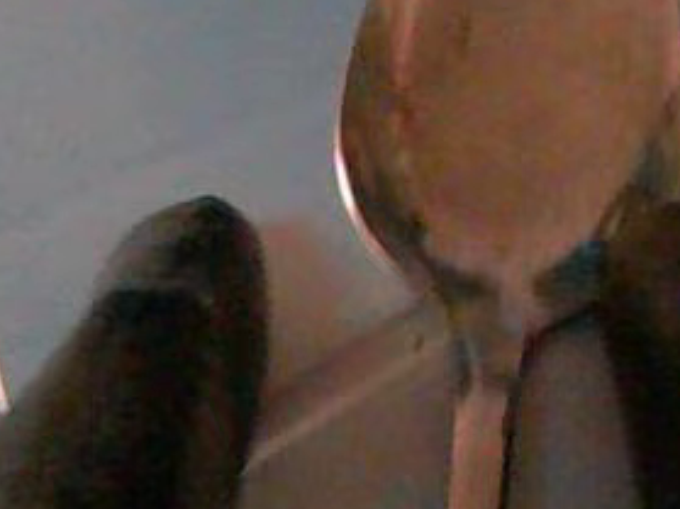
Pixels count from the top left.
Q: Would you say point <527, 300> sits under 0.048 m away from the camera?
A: no
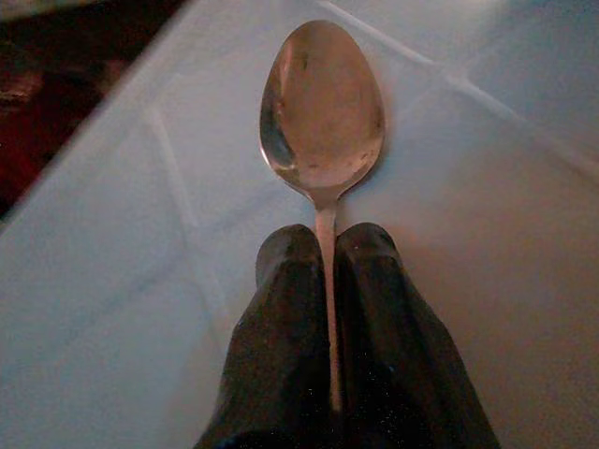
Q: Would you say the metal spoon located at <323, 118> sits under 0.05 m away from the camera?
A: no
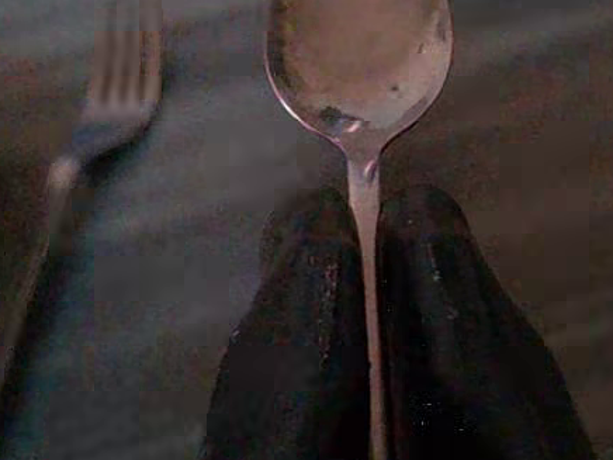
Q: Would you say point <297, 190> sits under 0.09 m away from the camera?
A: no
